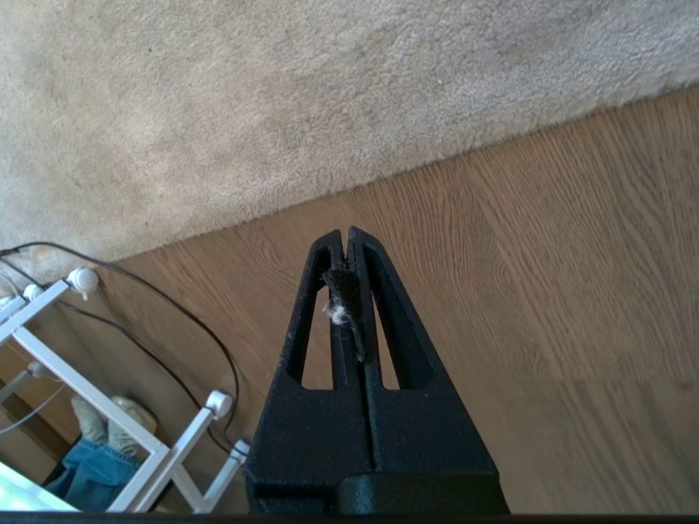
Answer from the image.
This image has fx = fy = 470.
Of the two, the spot at (448, 274) and the spot at (196, 406), which one is farther back?
the spot at (196, 406)
Less than 20 centimetres between the lens and the spot at (444, 215)? Reply YES or NO.
NO
Say the depth of the spot at (586, 501).
63.5 centimetres
The spot at (569, 225) is how far from the camera?
41.6 centimetres
From the camera, how far is the spot at (435, 73)?
37.3 centimetres
Where along the depth axis is the spot at (76, 420), counting from the camera?
155.4 centimetres
